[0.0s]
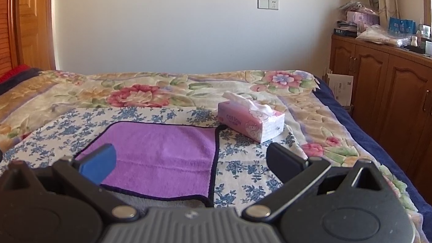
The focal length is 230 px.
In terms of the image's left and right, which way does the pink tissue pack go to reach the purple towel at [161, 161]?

left

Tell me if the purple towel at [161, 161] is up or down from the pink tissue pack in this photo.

down

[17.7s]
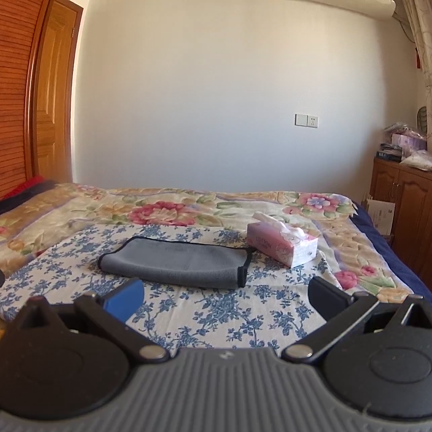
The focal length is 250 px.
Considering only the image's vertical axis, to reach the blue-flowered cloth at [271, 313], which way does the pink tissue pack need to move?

down

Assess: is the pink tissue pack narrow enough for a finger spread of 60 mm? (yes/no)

no

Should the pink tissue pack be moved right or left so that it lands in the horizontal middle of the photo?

left

